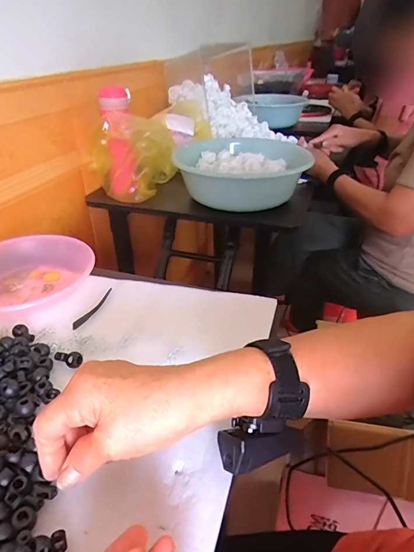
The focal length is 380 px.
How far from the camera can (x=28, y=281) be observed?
549 millimetres

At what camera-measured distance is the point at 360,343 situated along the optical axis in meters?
0.315

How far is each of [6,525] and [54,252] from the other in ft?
1.294

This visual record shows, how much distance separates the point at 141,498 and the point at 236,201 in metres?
0.599

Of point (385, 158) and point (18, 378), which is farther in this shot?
point (385, 158)

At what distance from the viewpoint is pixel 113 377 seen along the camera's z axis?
0.255 metres

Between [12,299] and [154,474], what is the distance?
337 mm

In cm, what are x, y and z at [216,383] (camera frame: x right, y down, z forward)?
(0.6, 7.5, 26.4)

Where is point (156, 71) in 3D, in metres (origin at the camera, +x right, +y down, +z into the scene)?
(-0.137, -0.555, 1.027)

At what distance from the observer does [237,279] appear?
193.1 cm

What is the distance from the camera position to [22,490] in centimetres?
29.2

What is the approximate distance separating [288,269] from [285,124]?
74.1 centimetres

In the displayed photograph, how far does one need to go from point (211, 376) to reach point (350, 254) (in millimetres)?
860

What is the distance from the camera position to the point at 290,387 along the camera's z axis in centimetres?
28.6

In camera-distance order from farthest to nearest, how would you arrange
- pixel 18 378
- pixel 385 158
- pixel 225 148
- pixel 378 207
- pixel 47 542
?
pixel 385 158 → pixel 225 148 → pixel 378 207 → pixel 18 378 → pixel 47 542

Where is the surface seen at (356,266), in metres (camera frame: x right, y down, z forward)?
(0.396, -0.025, 1.000)

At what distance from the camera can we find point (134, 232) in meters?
1.226

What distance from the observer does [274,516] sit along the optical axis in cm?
72.0

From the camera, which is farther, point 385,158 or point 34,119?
point 385,158

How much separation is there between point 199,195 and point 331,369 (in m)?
0.562

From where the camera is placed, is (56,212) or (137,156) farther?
(56,212)

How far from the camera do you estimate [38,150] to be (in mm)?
736

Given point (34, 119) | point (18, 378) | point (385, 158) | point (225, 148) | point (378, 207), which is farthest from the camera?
point (385, 158)
